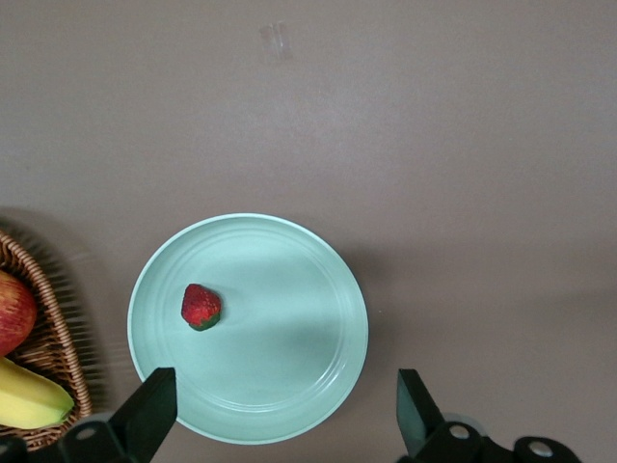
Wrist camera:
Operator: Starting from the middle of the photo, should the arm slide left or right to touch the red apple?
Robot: left
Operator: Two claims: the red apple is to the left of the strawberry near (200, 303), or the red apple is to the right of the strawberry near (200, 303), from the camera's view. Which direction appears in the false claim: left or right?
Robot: right
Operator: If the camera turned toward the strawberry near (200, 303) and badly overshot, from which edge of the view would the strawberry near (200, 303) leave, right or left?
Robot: right
